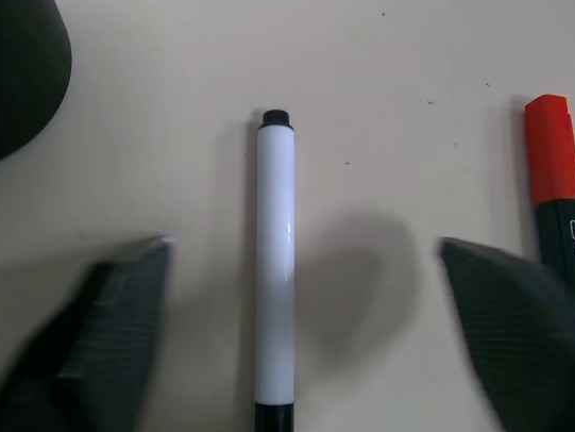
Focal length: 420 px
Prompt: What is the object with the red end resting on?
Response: It is resting on a pale, flat surface.

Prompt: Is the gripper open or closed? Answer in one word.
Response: Open

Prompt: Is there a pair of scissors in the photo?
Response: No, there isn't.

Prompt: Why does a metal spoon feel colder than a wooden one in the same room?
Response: Metal conducts heat away from your hand faster than wood does.

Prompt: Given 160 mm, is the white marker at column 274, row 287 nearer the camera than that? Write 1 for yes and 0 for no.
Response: 1

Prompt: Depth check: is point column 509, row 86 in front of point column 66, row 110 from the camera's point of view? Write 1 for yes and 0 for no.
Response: 0

